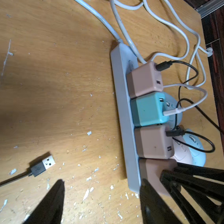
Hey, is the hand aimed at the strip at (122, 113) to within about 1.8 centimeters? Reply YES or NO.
NO

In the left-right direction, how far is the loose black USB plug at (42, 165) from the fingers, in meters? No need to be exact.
0.07 meters to the left

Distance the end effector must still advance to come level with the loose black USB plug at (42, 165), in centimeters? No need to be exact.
5 centimeters

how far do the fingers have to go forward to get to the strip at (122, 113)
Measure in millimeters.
129 millimeters

